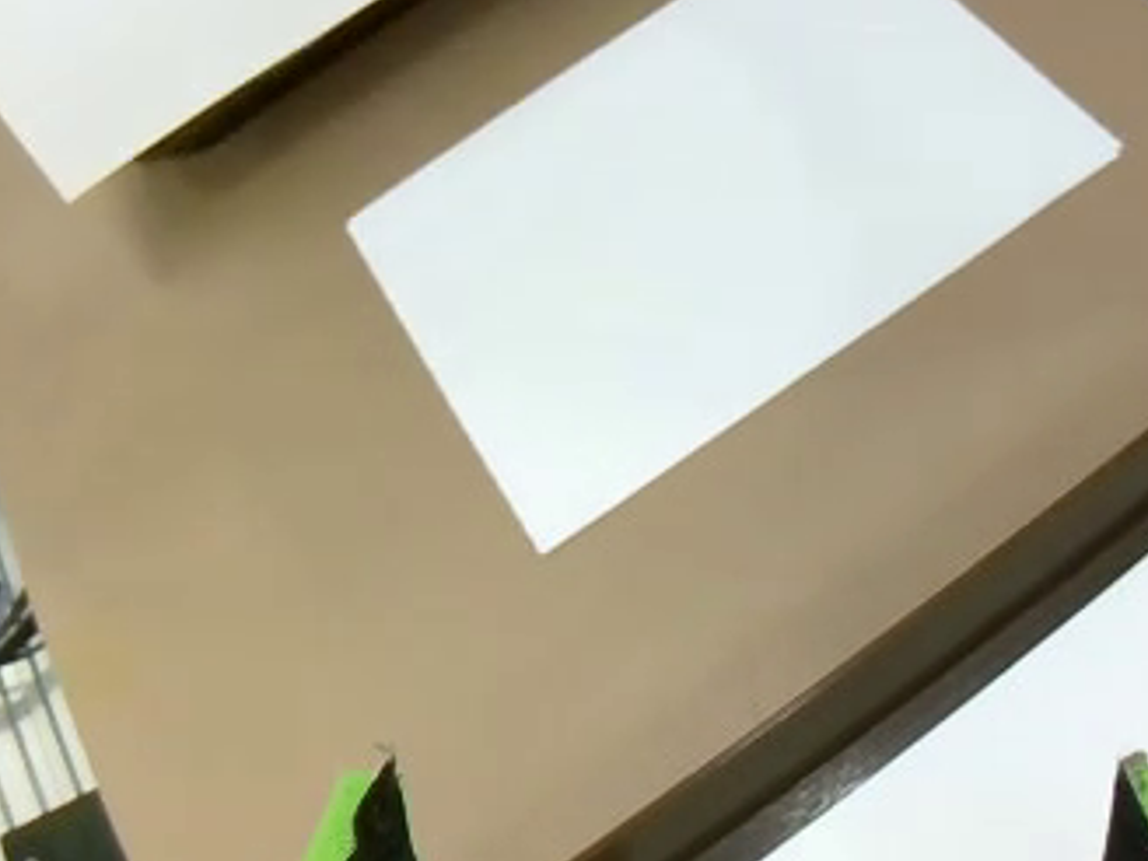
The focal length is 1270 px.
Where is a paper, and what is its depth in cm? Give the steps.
Location: (785, 155)
Edges: (442, 389), (979, 21)
Span in the image = √((979 − 442)² + (389 − 21)²) = 651 px
Real span ≈ 29.7 cm
Depth = focal length × real span / span in the image = 1270 × 29.7 / 651 = 57.9 cm
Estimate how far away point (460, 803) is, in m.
0.460
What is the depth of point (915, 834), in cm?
41.7
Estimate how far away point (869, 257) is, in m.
0.522
